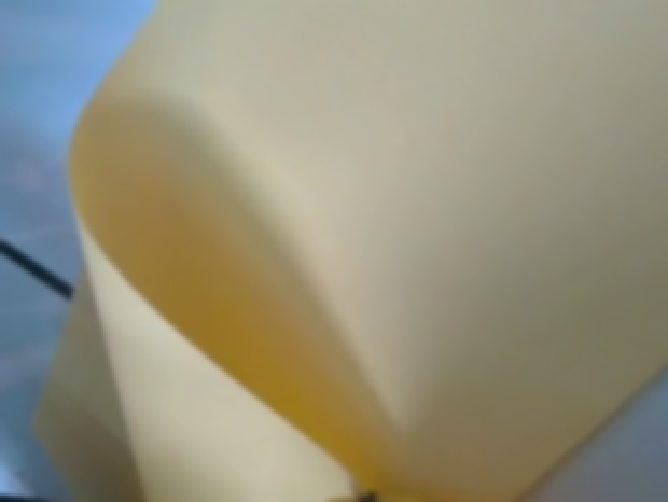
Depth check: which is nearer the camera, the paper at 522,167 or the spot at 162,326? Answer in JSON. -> {"value": "paper at 522,167"}
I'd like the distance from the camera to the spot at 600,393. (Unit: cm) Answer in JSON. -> {"value_cm": 7.4}
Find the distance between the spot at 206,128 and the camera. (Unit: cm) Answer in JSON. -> {"value_cm": 11.2}
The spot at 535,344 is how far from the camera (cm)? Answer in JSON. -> {"value_cm": 7.8}
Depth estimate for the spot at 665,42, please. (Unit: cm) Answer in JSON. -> {"value_cm": 6.6}
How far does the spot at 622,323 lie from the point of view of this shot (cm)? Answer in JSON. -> {"value_cm": 7.1}
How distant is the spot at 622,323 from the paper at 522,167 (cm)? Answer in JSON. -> {"value_cm": 2.1}
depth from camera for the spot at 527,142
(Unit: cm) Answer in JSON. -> {"value_cm": 7.6}
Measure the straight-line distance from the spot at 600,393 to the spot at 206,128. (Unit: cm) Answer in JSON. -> {"value_cm": 7.4}
